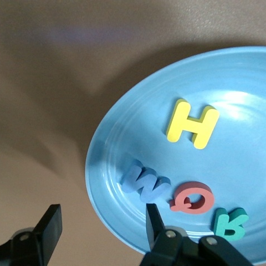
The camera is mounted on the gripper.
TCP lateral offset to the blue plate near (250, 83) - Right: 9.6 centimeters.
